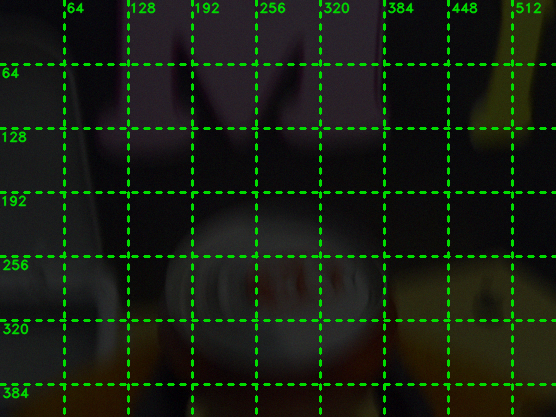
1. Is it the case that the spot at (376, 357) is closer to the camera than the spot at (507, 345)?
Yes
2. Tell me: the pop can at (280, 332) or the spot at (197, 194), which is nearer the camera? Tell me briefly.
The pop can at (280, 332), by the look of it.
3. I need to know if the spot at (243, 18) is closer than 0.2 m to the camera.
No
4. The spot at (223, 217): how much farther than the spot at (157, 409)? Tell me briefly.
It's 0.455 m farther away.
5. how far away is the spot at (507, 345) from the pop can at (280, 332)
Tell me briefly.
They're about 0.615 m apart.
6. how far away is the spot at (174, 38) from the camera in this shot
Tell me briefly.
About 0.411 m from the camera.
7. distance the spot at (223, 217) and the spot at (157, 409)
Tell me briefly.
Approximately 0.459 m.
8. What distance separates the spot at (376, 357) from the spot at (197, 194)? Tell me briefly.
Roughly 0.442 m.
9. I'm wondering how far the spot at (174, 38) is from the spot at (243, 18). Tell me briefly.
Around 0.081 m, point to point.
